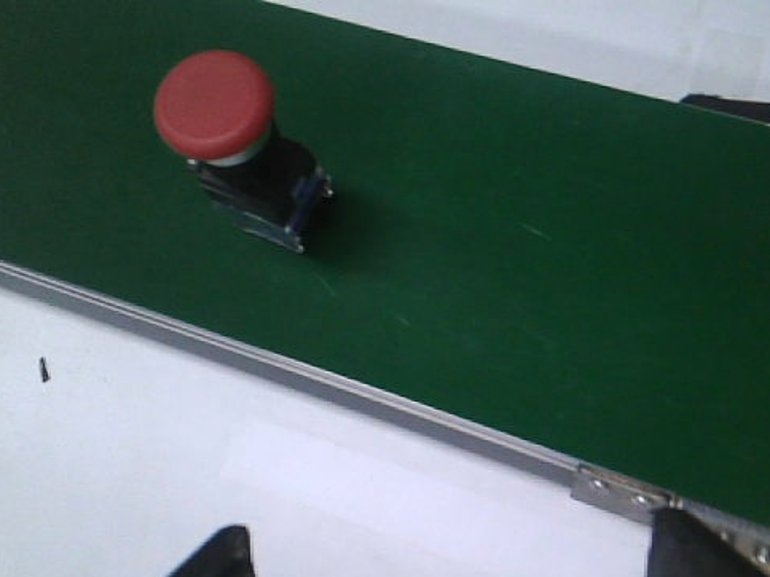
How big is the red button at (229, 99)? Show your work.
True size ≈ 3.5 cm
Edges: (157, 123), (269, 86)
Apparent size = √((269 - 157)² + (123 - 86)²) = 118 px
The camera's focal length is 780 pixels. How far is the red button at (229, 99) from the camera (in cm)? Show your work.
Distance = focal length × true size / apparent size = 780 × 3.5 / 118 = 23.1 cm
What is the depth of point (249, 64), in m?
0.24
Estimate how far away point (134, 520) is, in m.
0.36
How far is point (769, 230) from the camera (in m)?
0.29
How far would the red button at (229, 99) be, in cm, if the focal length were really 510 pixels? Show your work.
Distance = focal length × true size / apparent size = 510 × 3.5 / 118 = 15.1 cm
